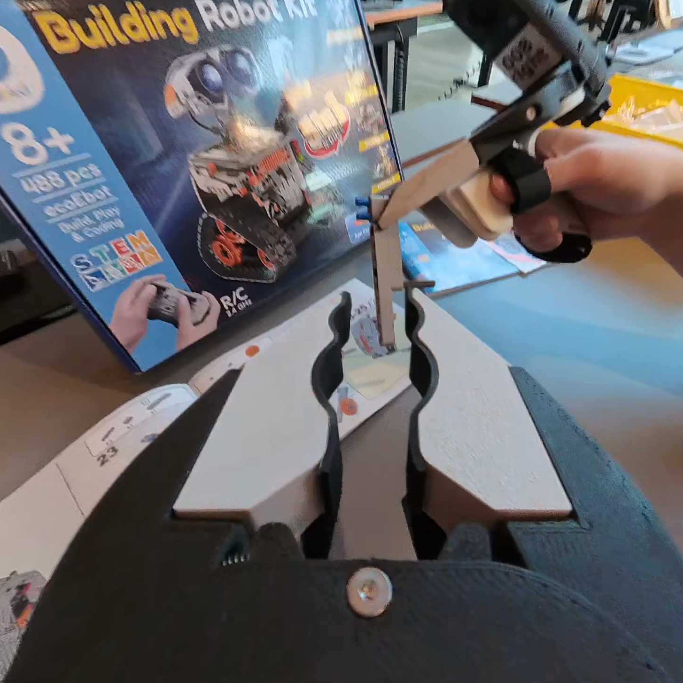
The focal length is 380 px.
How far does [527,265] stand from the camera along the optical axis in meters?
0.38

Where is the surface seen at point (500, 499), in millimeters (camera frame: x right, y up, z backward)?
(28, -27, -63)

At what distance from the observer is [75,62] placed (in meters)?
0.24

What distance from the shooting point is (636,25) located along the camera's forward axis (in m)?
3.48

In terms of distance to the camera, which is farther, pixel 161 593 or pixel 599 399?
pixel 599 399

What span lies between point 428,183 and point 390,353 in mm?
154

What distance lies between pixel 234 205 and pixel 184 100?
0.244 ft

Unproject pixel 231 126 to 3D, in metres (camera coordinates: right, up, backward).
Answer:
(-0.081, 0.165, -0.292)

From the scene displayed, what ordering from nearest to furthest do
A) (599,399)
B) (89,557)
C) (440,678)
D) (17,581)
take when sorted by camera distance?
(440,678) < (89,557) < (17,581) < (599,399)

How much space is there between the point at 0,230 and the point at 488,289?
158.3 cm

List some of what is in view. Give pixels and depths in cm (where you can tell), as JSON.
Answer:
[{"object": "beam", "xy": [385, 297], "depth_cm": 21.5}, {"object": "booklet", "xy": [232, 363]}, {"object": "blue robot kit box", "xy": [174, 121], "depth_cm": 27.1}]

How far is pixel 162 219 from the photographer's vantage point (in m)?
0.28

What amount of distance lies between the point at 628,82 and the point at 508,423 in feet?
2.23

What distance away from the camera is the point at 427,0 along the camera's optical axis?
6.134ft

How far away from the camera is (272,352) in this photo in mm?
103

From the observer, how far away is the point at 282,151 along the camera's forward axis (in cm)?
31.8

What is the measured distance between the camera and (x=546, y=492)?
0.208 ft

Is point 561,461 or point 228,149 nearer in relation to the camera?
point 561,461
